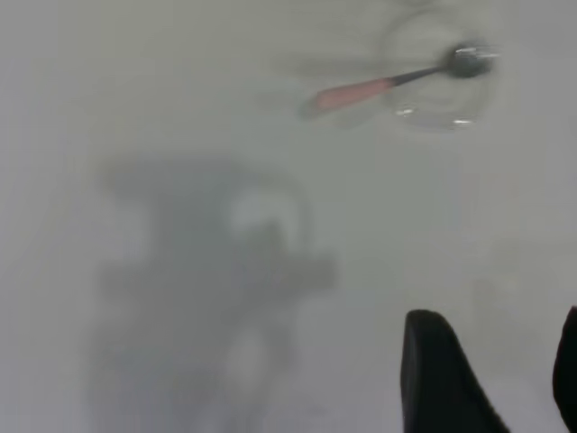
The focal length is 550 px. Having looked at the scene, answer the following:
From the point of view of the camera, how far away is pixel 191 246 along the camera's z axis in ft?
1.285

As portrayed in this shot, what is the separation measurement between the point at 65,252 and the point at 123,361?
0.279 ft

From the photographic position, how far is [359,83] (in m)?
0.410

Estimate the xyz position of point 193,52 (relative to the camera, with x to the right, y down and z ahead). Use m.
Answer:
(-0.072, -0.121, 0.393)

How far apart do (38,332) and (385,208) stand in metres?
0.258

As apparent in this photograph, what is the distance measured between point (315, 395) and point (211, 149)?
0.194 meters

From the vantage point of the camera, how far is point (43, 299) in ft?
1.239

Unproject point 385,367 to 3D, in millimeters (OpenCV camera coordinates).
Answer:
(68, 108, 413)

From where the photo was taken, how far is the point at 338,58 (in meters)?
0.409

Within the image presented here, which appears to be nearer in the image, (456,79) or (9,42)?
(9,42)

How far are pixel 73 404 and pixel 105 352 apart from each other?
4.1 centimetres

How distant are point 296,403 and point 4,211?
242 mm

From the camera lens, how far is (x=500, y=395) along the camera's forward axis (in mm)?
426

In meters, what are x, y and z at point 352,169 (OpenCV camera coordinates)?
(0.043, -0.040, 0.409)

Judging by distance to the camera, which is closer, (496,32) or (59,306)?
(59,306)

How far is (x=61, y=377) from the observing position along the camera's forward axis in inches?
14.96

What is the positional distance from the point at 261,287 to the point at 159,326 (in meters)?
0.076

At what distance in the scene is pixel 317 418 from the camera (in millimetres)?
406

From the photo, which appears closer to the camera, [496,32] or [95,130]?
[95,130]

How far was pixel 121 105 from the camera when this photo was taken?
15.18 inches

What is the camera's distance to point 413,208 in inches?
16.35
